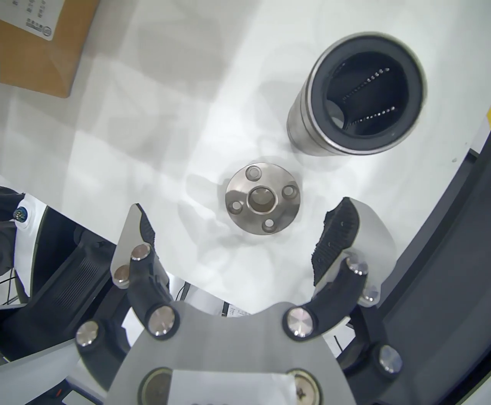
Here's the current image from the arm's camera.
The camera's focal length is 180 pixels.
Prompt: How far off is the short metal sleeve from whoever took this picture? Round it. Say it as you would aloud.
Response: Eleven centimetres.

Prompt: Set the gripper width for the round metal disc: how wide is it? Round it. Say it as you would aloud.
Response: Six centimetres.

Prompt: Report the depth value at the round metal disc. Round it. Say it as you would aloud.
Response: Fifteen centimetres.

